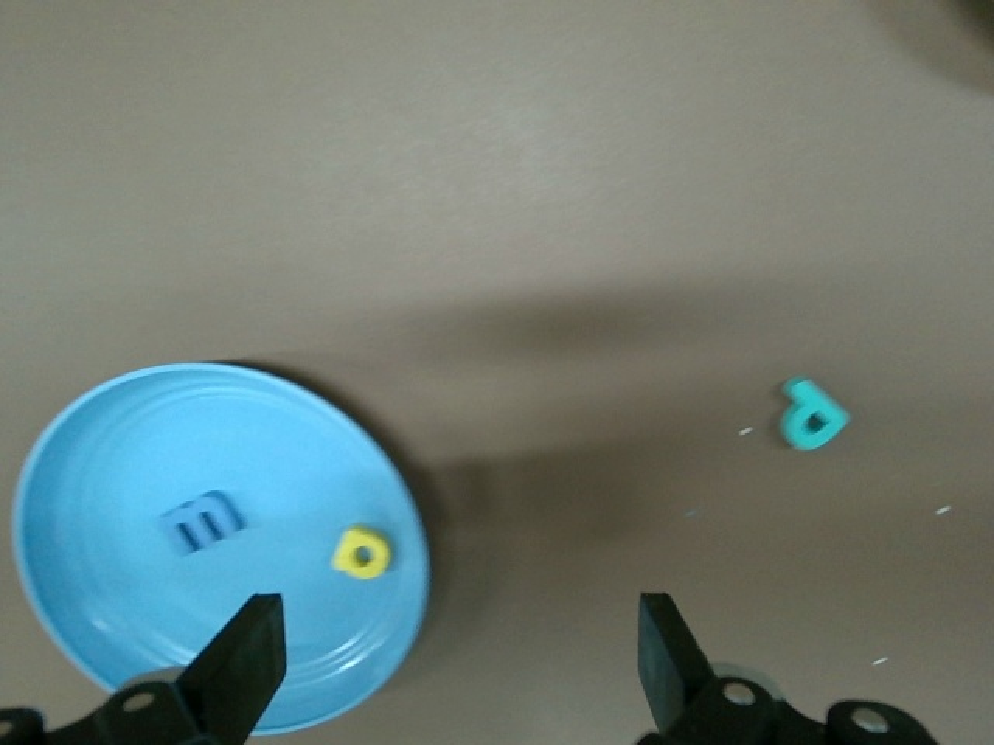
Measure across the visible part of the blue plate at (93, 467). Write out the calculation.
Physical size ≈ 19.7 cm
Opposite edges: (20, 479), (425, 604)
Size in pixels = √((425 − 20)² + (604 − 479)²) = 424 px
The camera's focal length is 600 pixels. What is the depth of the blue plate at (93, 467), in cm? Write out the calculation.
Distance = focal length × physical size ÷ size in pixels = 600 × 19.7 ÷ 424 = 27.9 cm
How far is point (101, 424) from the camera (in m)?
0.281
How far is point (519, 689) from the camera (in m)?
0.326
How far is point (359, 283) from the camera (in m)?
0.278
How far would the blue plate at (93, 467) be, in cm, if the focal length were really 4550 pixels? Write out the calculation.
Distance = focal length × physical size ÷ size in pixels = 4550 × 19.7 ÷ 424 = 211.4 cm
